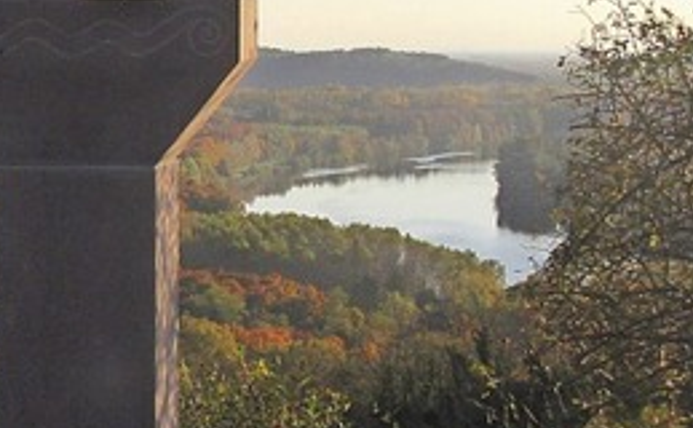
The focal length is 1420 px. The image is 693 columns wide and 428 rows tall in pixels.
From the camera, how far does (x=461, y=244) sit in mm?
28615

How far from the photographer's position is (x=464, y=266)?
89.1 feet

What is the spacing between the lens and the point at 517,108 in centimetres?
3612

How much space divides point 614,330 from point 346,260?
892 inches

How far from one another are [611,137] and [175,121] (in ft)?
8.76

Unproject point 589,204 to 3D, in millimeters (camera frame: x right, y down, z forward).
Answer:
(1116, -43, 6798)

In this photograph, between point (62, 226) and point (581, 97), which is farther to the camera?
point (581, 97)

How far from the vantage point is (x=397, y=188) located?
4660cm

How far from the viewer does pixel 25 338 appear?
4.87 metres

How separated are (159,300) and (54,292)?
1.21 feet

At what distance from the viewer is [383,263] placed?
29.2m

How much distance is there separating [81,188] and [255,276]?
2076 centimetres

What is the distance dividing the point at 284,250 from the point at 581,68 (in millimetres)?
20968

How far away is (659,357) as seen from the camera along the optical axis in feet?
21.5

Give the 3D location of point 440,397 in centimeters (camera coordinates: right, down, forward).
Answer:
(80, 160, 1257)

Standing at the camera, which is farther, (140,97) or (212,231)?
(212,231)

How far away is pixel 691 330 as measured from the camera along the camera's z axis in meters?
6.45

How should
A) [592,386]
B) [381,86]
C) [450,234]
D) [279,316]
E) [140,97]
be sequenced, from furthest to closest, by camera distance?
[381,86] > [450,234] > [279,316] > [592,386] > [140,97]

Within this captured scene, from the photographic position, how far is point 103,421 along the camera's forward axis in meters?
4.85

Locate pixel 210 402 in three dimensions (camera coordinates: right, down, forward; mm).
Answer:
(-651, 902, 6740)

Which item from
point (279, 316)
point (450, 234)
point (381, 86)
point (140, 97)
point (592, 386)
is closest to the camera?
point (140, 97)

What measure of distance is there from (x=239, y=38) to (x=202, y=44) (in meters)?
0.13

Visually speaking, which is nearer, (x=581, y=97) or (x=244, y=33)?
(x=244, y=33)
